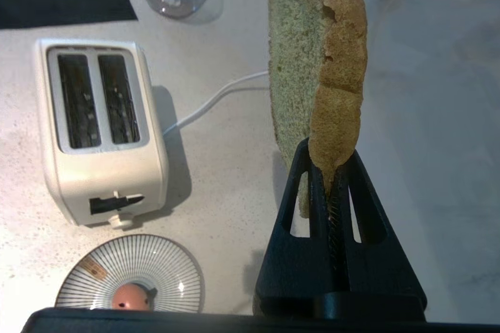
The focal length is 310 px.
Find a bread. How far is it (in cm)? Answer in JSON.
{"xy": [330, 80], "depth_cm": 8.2}
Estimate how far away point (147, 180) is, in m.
0.381
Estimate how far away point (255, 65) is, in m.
0.729
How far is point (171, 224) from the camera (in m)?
0.518
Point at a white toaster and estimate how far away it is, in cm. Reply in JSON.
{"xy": [104, 155], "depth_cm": 35.9}
